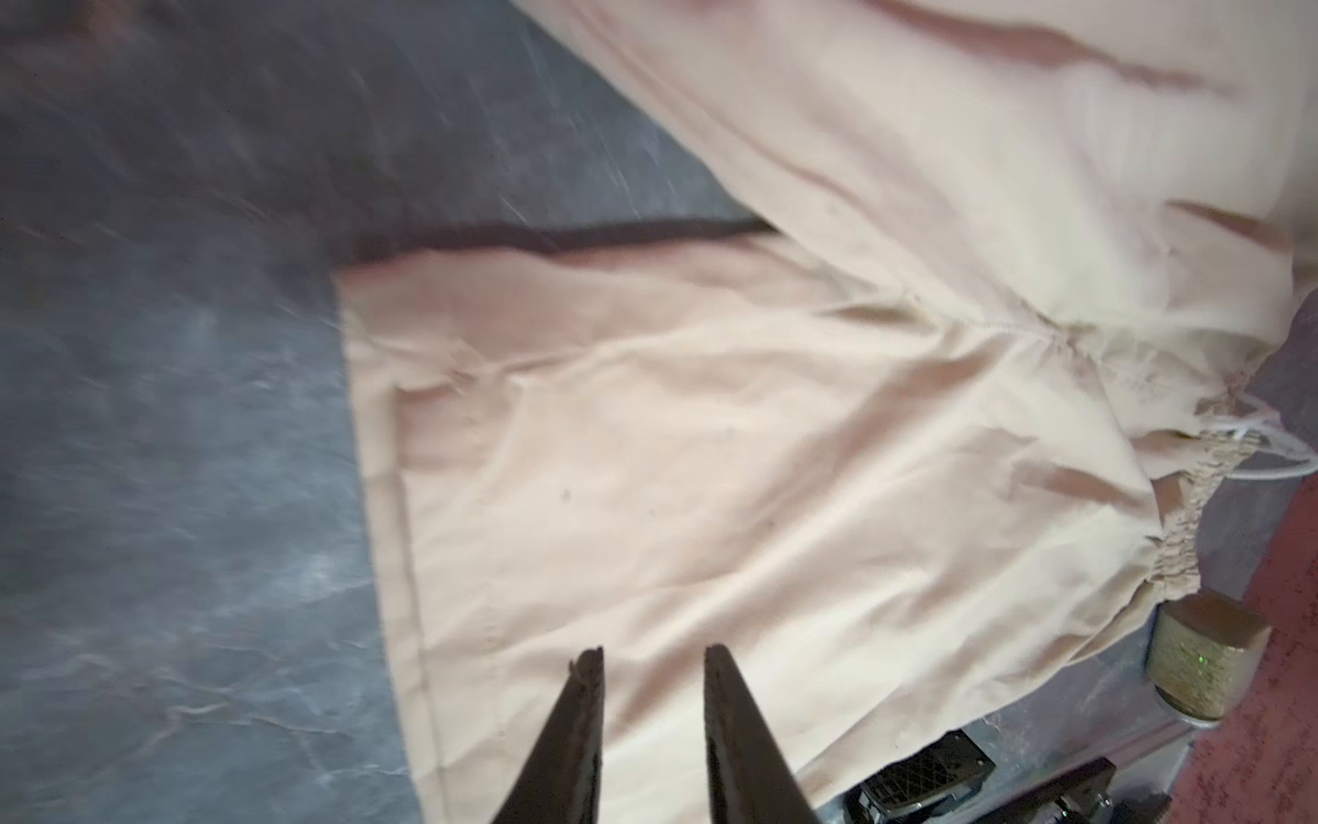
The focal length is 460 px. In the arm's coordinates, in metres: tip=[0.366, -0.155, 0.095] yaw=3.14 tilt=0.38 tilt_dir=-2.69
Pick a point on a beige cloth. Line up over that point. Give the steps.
Beige cloth: pixel (830, 448)
Spot straight below the gripper: (572, 491)
Offset right in the picture: about 0.110 m
Offset up in the picture: about 0.002 m
Picture right, in the arm's axes = (cos(yaw), sin(yaw)) = (cos(3.14), sin(3.14)) = (-1.000, 0.002)
Picture up, in the arm's axes = (-sin(yaw), cos(yaw)) = (-0.002, -1.000)
Move = offset right * picture right + offset up * picture up = 0.110 * (-1.000, 0.002) + 0.002 * (-0.002, -1.000) = (-0.110, -0.002) m
Target = tip + move = (0.366, -0.155) + (-0.110, -0.002) = (0.256, -0.157) m
Distance to move = sqrt((-0.110)^2 + (-0.002)^2) = 0.110 m
Lined up before moving (within 0.02 m)? 0.110 >= 0.02, so no
